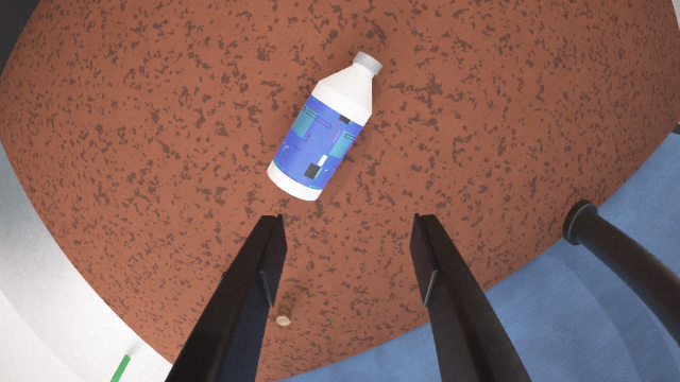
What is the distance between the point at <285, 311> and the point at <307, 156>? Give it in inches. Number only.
10.3
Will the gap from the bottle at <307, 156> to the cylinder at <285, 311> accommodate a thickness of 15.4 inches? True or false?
False
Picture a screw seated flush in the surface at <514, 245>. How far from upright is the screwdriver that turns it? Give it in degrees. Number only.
0
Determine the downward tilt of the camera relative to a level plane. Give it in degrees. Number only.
69
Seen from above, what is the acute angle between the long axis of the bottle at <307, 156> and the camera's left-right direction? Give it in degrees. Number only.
58
